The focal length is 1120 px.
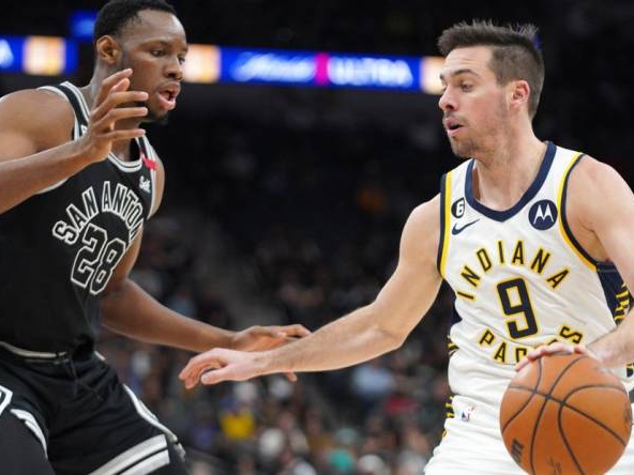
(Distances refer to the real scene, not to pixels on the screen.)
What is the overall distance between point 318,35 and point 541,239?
43.9 feet

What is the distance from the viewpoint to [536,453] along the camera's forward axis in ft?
11.4

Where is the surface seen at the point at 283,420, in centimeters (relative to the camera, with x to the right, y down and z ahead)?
(-37, 199, 1217)

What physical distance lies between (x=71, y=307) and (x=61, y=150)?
30.9 inches

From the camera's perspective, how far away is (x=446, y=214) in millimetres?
4497

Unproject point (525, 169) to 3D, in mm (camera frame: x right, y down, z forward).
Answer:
(808, -264, 4361)

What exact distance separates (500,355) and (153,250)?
10944 millimetres

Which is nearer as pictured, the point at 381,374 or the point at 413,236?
the point at 413,236

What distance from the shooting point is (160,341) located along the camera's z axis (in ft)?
16.1

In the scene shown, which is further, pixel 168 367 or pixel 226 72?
pixel 226 72

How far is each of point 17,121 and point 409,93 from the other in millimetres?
15311

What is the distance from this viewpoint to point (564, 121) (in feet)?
60.8

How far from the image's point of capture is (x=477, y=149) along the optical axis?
4386mm

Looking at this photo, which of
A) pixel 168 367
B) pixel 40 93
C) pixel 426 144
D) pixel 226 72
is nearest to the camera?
pixel 40 93

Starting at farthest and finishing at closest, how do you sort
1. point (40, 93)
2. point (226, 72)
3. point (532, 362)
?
point (226, 72)
point (40, 93)
point (532, 362)

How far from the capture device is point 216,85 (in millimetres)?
18803

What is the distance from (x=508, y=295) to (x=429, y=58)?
1286cm

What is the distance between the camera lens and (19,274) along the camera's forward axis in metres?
4.03

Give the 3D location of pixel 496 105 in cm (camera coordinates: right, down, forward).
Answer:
(70, -52, 439)

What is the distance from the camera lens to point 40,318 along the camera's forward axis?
4078mm

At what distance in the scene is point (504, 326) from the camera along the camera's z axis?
4235mm

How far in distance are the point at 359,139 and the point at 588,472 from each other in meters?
15.8
